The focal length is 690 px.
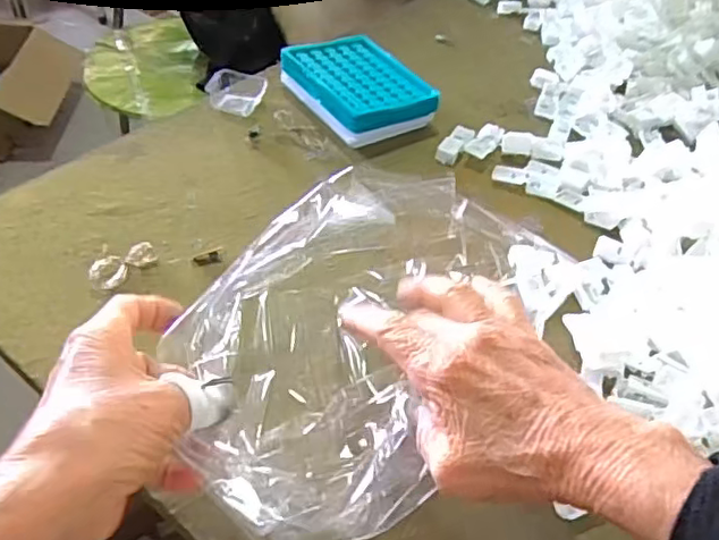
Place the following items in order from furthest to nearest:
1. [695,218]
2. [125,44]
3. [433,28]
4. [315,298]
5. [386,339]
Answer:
1. [125,44]
2. [433,28]
3. [695,218]
4. [315,298]
5. [386,339]

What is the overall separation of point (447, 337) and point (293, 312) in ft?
0.474

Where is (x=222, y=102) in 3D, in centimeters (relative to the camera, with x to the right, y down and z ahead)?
(-13.1, -16.0, 65.7)

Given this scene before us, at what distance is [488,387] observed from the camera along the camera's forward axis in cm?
30.1

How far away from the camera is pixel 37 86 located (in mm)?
1683

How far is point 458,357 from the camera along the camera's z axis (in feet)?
1.012

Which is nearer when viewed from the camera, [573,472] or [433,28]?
[573,472]

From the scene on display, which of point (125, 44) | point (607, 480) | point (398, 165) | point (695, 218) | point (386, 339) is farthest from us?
point (125, 44)

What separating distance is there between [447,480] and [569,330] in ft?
0.669

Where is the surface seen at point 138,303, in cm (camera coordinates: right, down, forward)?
(-11.4, 1.7, 35.6)

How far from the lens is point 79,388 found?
285mm

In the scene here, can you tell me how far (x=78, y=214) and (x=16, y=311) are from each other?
0.099 metres

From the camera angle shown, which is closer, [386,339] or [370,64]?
[386,339]

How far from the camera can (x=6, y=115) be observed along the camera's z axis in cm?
163.4

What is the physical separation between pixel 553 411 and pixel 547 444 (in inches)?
0.58

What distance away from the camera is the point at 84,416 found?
27.0cm

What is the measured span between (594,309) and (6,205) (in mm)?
445

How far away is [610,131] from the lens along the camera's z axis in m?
0.644

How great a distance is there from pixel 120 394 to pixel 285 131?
1.197 feet

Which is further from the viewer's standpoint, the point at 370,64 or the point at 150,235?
the point at 370,64

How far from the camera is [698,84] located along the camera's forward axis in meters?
0.707

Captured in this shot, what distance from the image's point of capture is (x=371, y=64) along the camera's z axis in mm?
655

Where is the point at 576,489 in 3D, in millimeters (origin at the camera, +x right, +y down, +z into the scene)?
(88, 89, 278)
